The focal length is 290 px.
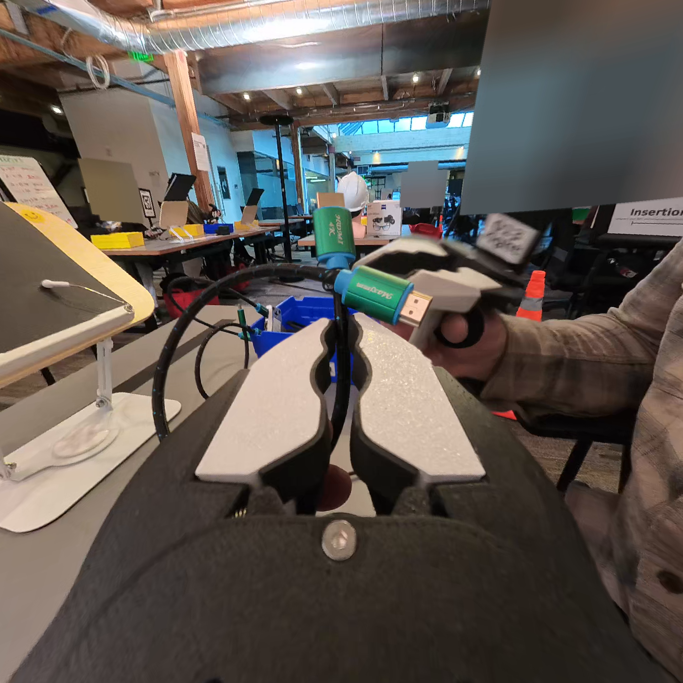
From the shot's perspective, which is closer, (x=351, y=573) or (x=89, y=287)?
(x=351, y=573)

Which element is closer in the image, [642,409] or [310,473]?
[310,473]

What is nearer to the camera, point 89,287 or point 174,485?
point 174,485

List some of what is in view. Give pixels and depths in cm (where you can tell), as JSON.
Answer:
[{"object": "blue bin", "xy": [295, 318]}, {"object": "grey table", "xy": [44, 591], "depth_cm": 25.6}, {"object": "white stand", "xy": [92, 443], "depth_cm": 40.2}, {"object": "black braided HDMI cable", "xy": [162, 369]}]

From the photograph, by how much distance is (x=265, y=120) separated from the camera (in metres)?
3.336

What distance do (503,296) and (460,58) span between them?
468.3 centimetres

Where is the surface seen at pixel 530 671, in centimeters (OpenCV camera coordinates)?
(2.4, 4.2, 3.7)

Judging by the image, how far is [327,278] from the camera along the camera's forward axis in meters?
0.133

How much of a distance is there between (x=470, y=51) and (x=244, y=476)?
487.0 cm

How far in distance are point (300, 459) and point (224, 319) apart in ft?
2.835

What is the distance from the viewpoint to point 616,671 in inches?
1.51

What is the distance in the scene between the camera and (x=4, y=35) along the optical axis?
3.253 m

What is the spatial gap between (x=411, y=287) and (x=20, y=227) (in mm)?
568

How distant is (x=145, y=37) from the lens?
3200 millimetres

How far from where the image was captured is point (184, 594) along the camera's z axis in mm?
43

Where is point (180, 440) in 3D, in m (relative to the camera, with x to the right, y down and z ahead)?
(-0.039, 0.024, 0.070)

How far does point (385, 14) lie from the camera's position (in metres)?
2.848

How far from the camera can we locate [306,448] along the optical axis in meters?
0.068
